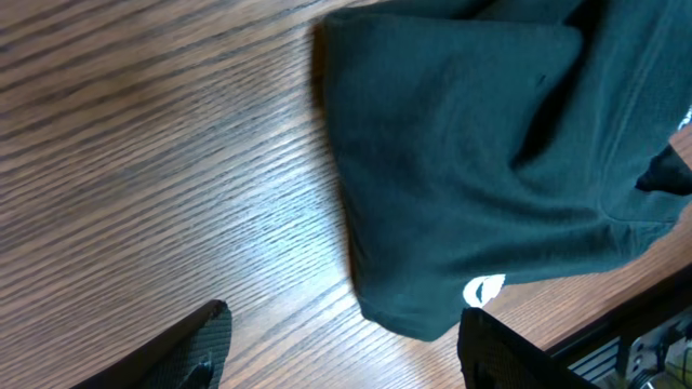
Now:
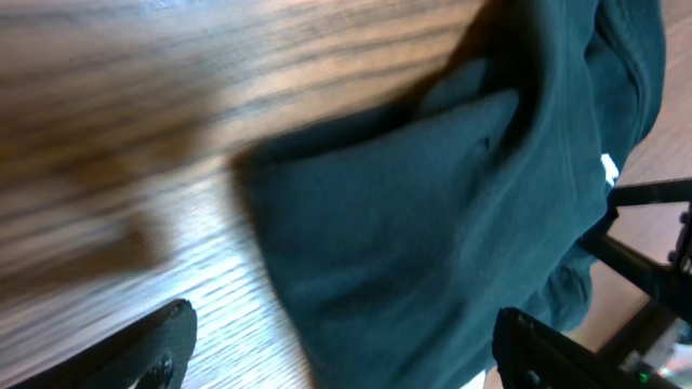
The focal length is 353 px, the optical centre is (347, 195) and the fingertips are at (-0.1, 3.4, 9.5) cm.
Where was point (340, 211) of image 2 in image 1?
[404, 70]
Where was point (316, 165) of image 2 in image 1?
[398, 22]
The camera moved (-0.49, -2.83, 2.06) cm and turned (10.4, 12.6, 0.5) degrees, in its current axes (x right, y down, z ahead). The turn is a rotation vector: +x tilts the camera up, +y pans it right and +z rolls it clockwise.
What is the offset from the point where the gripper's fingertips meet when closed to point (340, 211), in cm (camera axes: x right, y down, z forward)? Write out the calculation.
Same point in image 1: (404, 70)
Lens distortion: small
Corrected for the turn = (404, 70) rotated by (-10.4, -12.6, -0.5) degrees = (324, 139)
Parallax in y = 139 - 211 = -72 px
Pixels from centre = 139 - 195 = -56 px
Depth = (focal length * move down - pixels from centre * move ahead) / parallax = (353 * (-2.83) - (-56) * 2.06) / (-72) = (-998.99 - (-115.36)) / (-72) = -883.63 / (-72) = 12.3 cm
Right of the camera = (x - centre x) * depth / focal length = (340 - 347) * 12.3 / 353 = -0.2 cm
Down from the camera = (y - centre y) * depth / focal length = (211 - 195) * 12.3 / 353 = 0.6 cm
From the fingertips = (right, down, depth) - fingertips = (-0.2, 0.6, 12.3) - (-0.1, 3.4, 9.5) = (-0.1, -2.8, 2.8) cm
Is that point where the fingertips would close? no
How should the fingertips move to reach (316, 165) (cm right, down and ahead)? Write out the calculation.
Same point in image 1: (398, 22)
Lens distortion: small
Corrected for the turn = (398, 22) rotated by (-10.4, -12.6, -0.5) degrees = (318, 97)
Parallax in y = 97 - 165 = -68 px
Pixels from centre = 97 - 195 = -98 px
Depth = (focal length * move down - pixels from centre * move ahead) / parallax = (353 * (-2.83) - (-98) * 2.06) / (-68) = (-998.99 - (-201.88)) / (-68) = -797.11 / (-68) = 11.7 cm
Right of the camera = (x - centre x) * depth / focal length = (316 - 347) * 11.7 / 353 = -1.0 cm
Down from the camera = (y - centre y) * depth / focal length = (165 - 195) * 11.7 / 353 = -1.0 cm
From the fingertips = (right, down, depth) - fingertips = (-1.0, -1.0, 11.7) - (-0.1, 3.4, 9.5) = (-0.9, -4.4, 2.2) cm
Is that point where the fingertips would close? no
